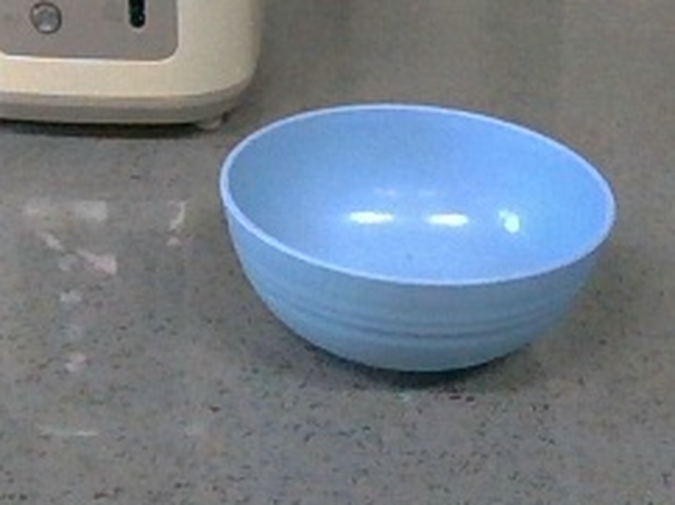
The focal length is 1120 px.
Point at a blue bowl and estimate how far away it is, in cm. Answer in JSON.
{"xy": [414, 241], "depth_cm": 44.5}
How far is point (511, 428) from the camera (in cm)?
36.0
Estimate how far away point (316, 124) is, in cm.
42.9
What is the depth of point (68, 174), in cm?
50.3
